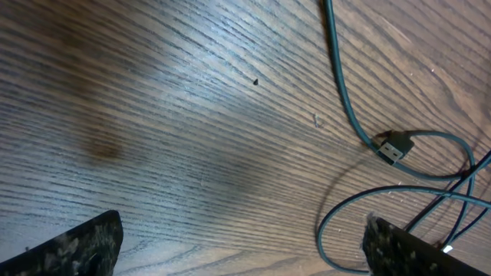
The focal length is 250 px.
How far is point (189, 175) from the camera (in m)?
0.131
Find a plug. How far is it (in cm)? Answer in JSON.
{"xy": [396, 146], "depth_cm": 16.0}
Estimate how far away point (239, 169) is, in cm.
14.0
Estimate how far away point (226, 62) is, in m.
0.117
